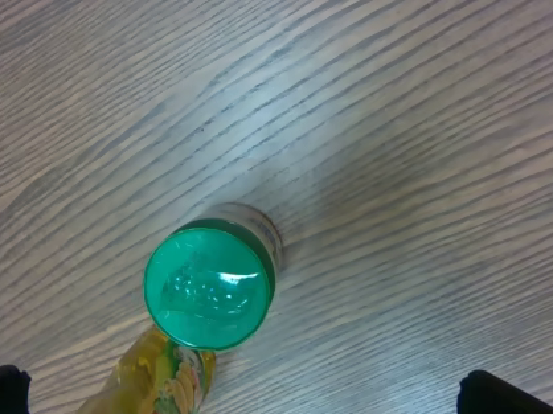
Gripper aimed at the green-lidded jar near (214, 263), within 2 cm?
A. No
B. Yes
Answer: A
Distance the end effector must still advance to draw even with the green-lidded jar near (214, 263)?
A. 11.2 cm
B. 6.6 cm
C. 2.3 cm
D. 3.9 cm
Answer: A
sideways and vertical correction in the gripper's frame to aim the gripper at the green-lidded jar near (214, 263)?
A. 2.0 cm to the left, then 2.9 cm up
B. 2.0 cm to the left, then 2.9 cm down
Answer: B
